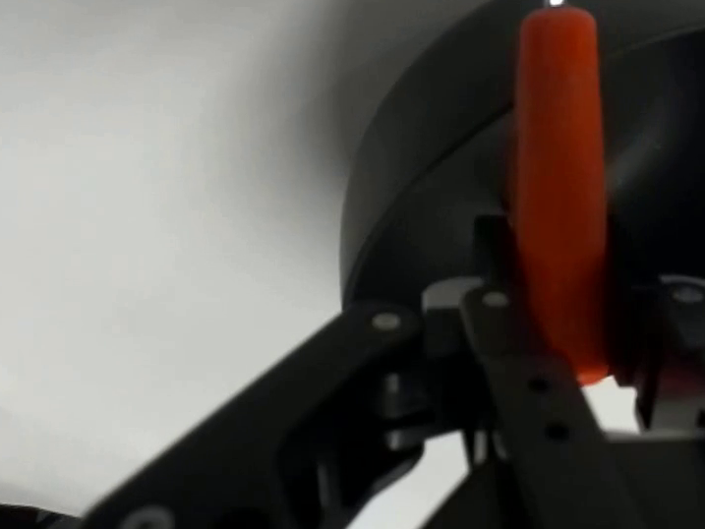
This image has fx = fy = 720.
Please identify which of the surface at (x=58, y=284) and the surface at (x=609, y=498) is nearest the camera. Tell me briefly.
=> Looks like the surface at (x=609, y=498).
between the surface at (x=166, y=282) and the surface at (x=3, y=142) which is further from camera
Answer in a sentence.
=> That would be the surface at (x=166, y=282).
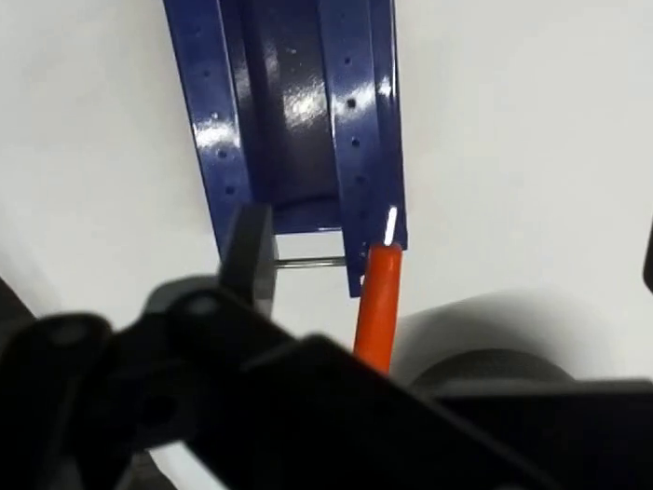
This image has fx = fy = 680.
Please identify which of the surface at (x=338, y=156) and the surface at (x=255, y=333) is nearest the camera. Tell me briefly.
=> Looks like the surface at (x=255, y=333).
